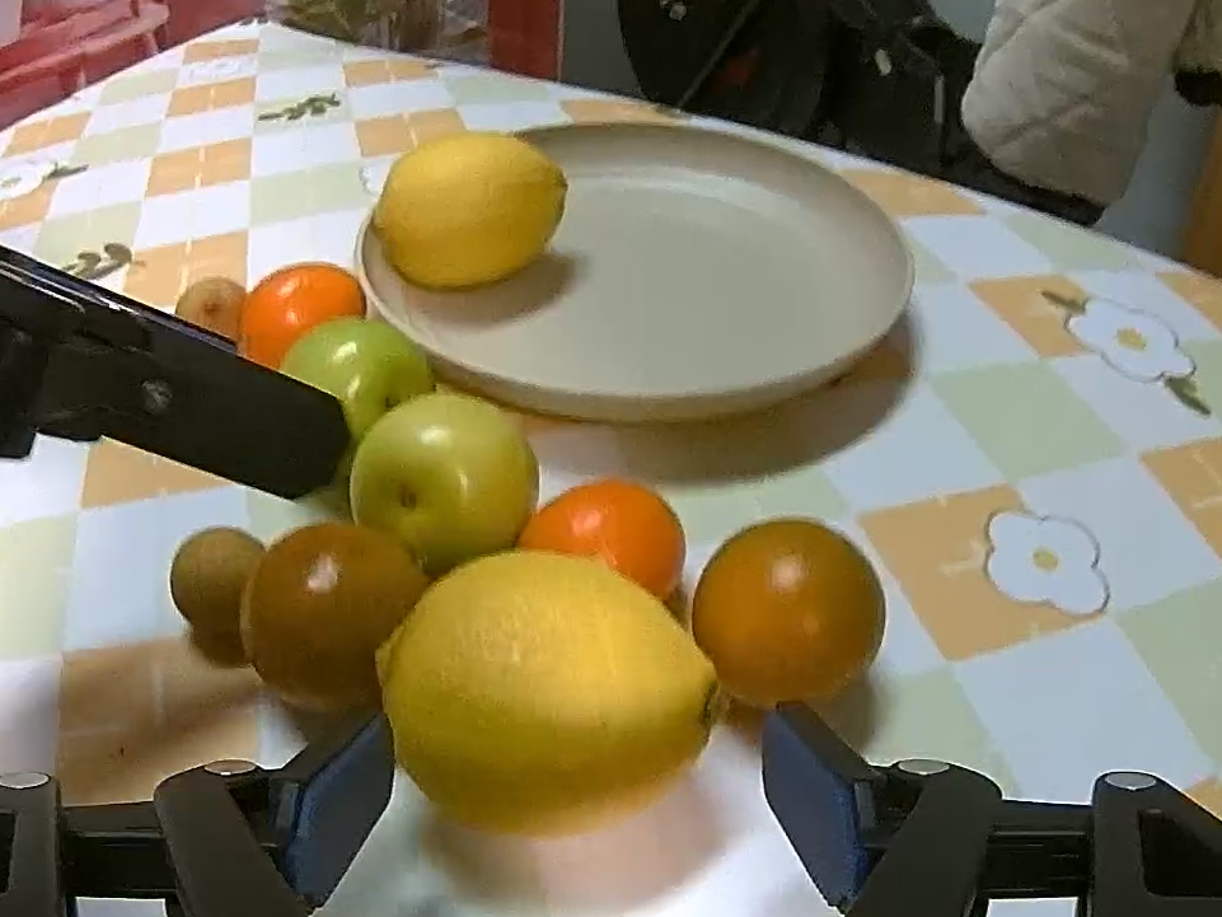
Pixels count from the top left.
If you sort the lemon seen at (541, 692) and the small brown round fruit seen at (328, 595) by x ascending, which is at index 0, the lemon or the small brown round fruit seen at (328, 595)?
the small brown round fruit
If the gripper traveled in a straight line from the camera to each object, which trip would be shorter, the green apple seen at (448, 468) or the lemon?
the lemon
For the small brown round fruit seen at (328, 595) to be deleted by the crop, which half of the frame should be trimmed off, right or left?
left
